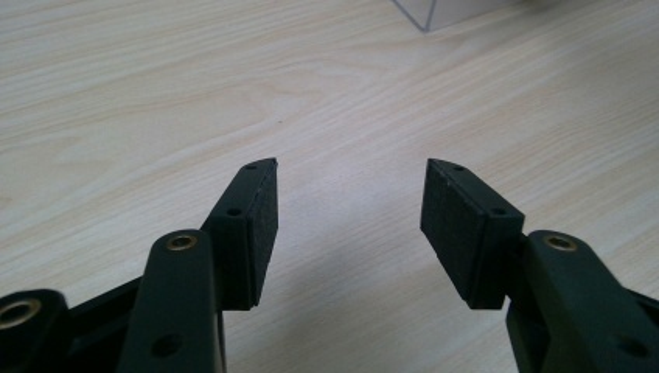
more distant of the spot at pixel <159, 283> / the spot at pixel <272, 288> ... spot at pixel <272, 288>
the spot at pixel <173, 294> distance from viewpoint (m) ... 0.06
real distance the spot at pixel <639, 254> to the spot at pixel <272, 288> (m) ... 0.15
